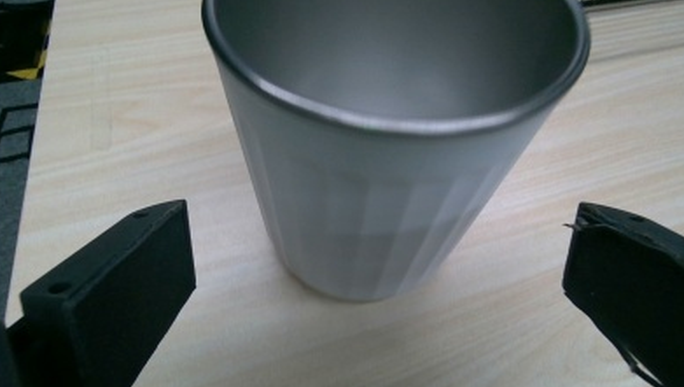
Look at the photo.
Between the spot at pixel (x=275, y=214) and the spot at pixel (x=635, y=170), what's the distance, in metres? Looks like 0.187 m.
I'd like the distance from the camera to the spot at pixel (x=635, y=170). (in metres) Roughly 0.190 m.
Find the distance between the spot at pixel (x=520, y=23) and the spot at pixel (x=469, y=272). (in metres) About 0.095 m, straight-line.
Depth-wise, the spot at pixel (x=520, y=23) or the spot at pixel (x=270, y=281): which comes first? The nearer one is the spot at pixel (x=520, y=23).
Find the distance between the spot at pixel (x=469, y=272) and the camera. (in metres) Close to 0.155 m.
Estimate the distance between the camera and the spot at pixel (x=504, y=63). (in metres) 0.109 m.
From where this photo was taken, how far away is the spot at pixel (x=396, y=249), in metres? Roughly 0.102 m.
